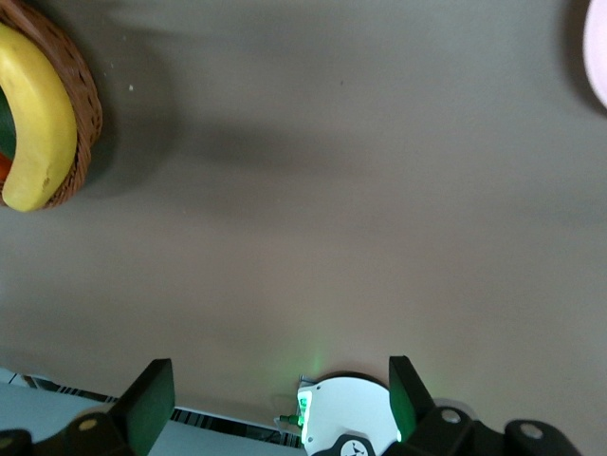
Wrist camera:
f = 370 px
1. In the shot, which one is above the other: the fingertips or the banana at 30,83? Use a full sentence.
In the shot, the banana at 30,83 is above the fingertips.
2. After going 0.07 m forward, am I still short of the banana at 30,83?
Yes.
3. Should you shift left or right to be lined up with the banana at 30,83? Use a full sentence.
To reach the banana at 30,83, the hand has to go left.
